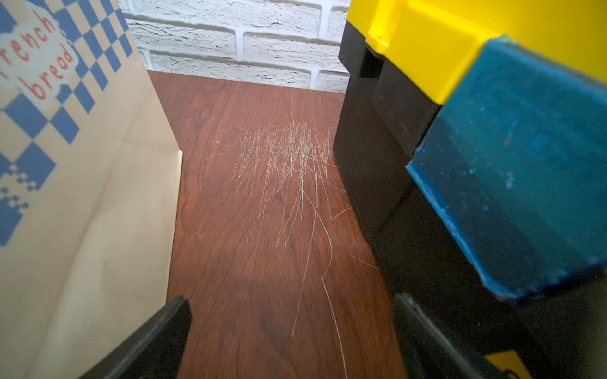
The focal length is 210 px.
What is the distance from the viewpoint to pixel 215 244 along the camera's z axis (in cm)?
17.7

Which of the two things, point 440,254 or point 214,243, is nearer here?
point 440,254

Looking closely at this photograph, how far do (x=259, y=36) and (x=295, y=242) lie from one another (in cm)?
33.8

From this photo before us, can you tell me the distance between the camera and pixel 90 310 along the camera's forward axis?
0.298ft

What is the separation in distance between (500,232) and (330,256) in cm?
12.3

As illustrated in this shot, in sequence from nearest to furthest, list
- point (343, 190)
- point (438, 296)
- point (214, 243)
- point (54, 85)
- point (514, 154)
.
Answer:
point (514, 154)
point (54, 85)
point (438, 296)
point (214, 243)
point (343, 190)

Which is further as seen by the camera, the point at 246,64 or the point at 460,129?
the point at 246,64

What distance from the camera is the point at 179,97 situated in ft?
1.052

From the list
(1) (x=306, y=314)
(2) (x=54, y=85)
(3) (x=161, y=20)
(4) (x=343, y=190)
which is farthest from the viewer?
(3) (x=161, y=20)

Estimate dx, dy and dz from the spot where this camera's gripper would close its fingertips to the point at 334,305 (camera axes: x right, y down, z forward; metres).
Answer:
(0.028, 0.030, 0.059)

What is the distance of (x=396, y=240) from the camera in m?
0.144

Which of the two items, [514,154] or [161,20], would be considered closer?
[514,154]

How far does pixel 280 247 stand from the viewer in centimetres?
18.0

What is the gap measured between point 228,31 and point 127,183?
0.332 metres

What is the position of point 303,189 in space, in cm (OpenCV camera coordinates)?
(0.9, 0.3, 22.5)

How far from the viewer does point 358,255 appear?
0.596ft

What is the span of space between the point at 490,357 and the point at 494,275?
0.133 feet

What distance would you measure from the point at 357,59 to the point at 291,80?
271 mm

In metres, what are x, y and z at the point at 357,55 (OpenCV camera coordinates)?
(0.047, -0.091, 0.159)

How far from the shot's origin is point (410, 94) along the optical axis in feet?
0.352

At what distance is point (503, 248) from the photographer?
0.222ft

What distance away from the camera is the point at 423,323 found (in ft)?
0.254

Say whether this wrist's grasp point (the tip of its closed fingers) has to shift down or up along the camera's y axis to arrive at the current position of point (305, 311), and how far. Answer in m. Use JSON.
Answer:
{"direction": "down", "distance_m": 0.032}

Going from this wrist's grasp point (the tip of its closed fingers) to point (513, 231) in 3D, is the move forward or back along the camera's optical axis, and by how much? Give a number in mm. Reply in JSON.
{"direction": "back", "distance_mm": 30}

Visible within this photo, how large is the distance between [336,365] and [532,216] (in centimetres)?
12.7

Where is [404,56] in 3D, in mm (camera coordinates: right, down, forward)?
(57, -62, 110)

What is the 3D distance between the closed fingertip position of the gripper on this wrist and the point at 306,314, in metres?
0.064
